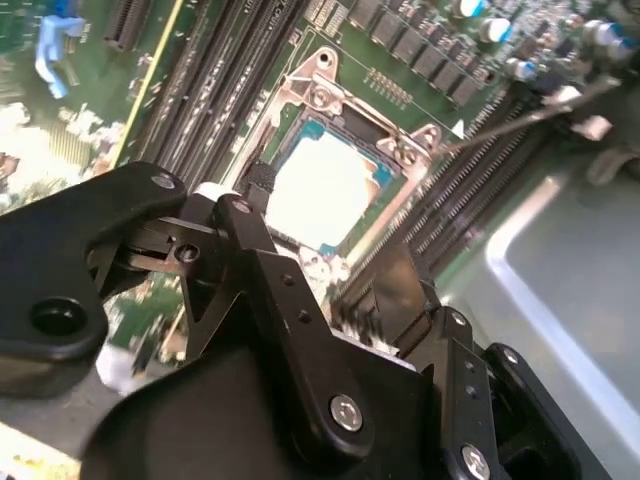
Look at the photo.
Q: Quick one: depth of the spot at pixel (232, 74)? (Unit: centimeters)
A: Approximately 15.3 cm.
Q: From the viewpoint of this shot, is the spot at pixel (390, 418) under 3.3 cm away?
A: No.
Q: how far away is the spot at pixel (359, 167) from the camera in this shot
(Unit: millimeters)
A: Approximately 171 mm.
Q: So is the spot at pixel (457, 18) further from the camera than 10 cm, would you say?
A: Yes.
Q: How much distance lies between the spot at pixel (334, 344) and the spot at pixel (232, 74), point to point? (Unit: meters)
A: Approximately 0.120 m.
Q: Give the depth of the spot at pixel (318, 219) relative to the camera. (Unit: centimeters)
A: Approximately 18.4 cm.
